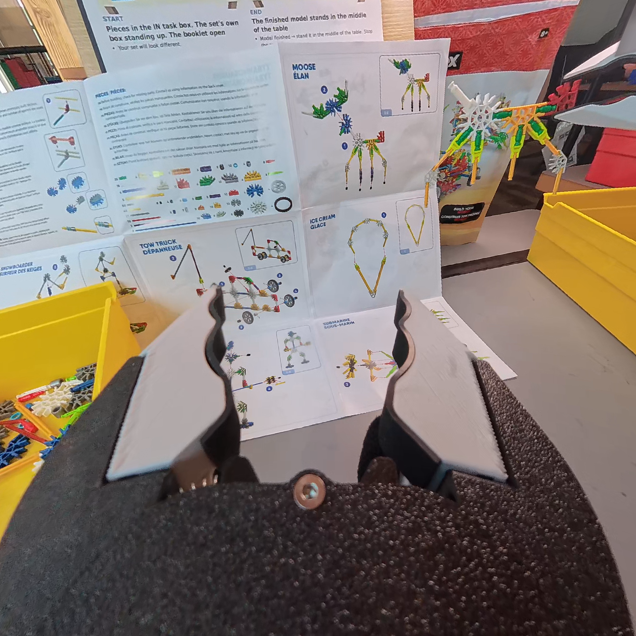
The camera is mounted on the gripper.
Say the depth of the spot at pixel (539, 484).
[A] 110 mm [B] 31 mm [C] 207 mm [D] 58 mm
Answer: [D] 58 mm
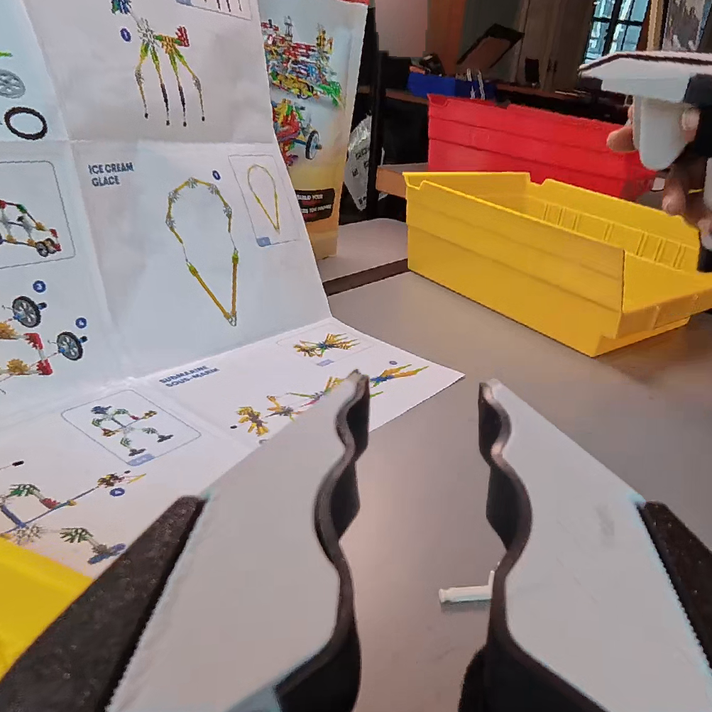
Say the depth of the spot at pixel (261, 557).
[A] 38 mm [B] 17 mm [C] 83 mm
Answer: [C] 83 mm
